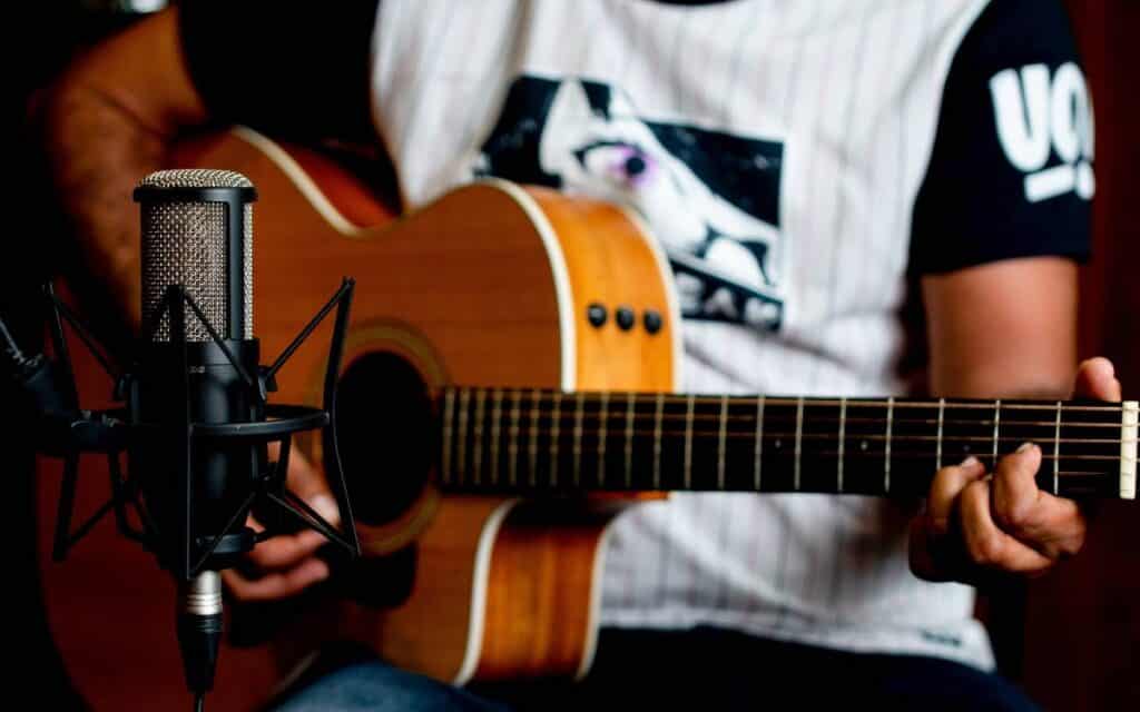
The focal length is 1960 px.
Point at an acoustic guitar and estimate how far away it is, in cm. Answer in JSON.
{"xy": [509, 432], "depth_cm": 124.7}
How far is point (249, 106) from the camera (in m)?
1.529
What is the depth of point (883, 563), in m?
1.340
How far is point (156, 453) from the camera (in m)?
0.851
